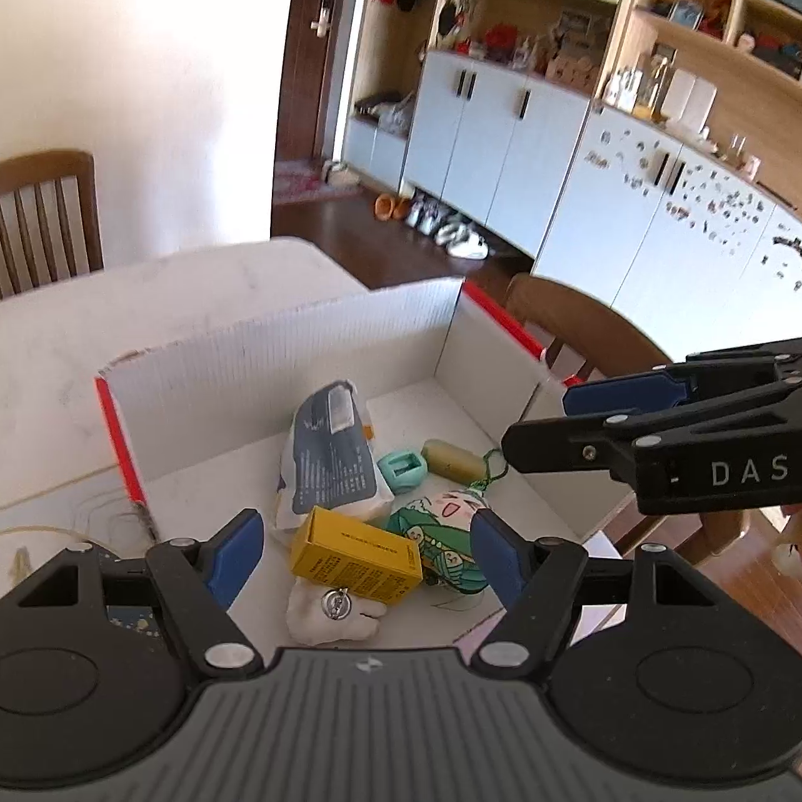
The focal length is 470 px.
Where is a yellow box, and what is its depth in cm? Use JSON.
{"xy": [339, 552], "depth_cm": 24.4}
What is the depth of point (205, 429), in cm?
31.5
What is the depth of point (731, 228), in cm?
118.4
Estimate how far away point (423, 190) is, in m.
2.470
